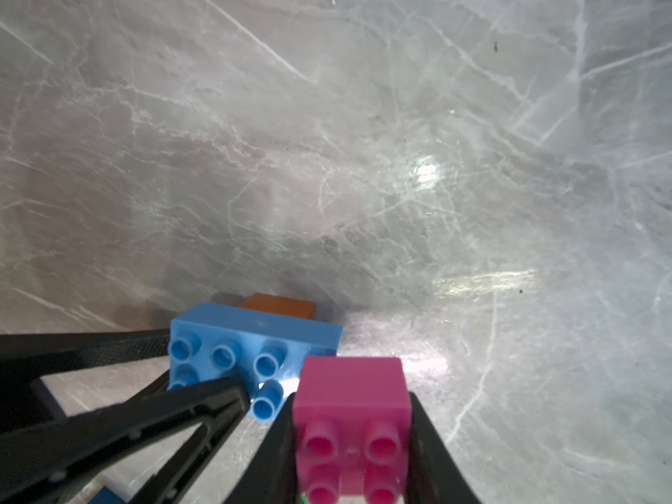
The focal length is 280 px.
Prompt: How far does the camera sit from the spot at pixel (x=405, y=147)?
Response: roughly 124 mm

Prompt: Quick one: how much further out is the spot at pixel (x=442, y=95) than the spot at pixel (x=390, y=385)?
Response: roughly 37 mm

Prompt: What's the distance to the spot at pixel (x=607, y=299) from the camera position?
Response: roughly 120 mm

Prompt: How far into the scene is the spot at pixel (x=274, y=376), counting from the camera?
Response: roughly 109 mm

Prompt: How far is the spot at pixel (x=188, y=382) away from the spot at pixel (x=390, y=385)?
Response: roughly 77 mm

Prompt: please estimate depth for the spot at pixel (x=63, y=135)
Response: roughly 149 mm

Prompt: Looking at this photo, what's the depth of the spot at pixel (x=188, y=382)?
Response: roughly 111 mm

